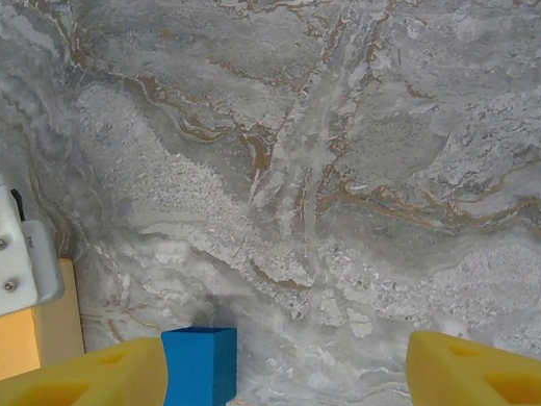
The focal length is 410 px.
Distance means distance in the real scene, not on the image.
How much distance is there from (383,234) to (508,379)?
15.7 cm

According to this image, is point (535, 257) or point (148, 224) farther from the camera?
point (148, 224)

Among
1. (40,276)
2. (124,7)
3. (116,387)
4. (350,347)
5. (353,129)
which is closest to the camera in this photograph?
(116,387)

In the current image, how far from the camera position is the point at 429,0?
244 millimetres

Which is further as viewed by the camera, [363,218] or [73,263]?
[73,263]

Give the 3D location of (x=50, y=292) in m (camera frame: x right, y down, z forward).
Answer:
(-0.106, 0.043, 0.197)

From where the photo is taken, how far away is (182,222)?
0.265 metres

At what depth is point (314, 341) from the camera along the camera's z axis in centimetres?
22.6

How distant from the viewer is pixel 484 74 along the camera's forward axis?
226 millimetres

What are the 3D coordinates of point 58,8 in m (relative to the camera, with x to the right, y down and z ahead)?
(-0.177, -0.162, 0.339)

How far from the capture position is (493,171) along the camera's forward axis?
21.4 centimetres

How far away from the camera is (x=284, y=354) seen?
0.230 meters

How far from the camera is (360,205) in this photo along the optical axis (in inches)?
9.17

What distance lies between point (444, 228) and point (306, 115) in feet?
0.348

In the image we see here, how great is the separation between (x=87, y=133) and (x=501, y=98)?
0.277m

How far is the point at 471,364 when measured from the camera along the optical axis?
0.073m

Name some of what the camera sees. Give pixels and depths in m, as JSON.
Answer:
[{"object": "blue block", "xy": [200, 369], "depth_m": 0.210}]

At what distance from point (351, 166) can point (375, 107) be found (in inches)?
1.51
